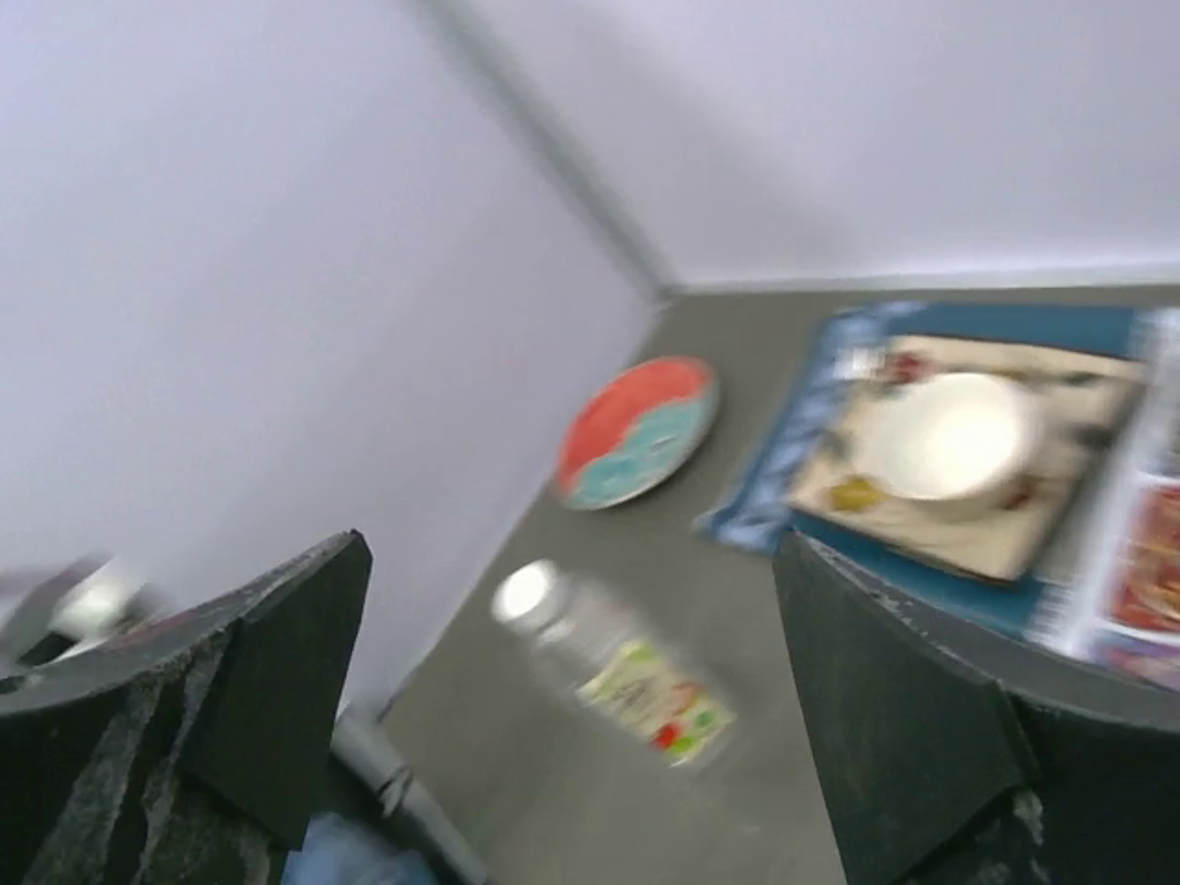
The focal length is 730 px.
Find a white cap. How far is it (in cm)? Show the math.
Location: (530, 598)
Opposite edges: (513, 575), (546, 624)
Size in the image = √((546 − 513)² + (624 − 575)²) = 59 px
Physical size ≈ 3.9 cm
Distance = focal length × physical size / size in the image = 730 × 3.9 / 59 = 48.3 cm
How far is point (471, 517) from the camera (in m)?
0.97
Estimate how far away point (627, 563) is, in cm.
76.1
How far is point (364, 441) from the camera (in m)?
0.88
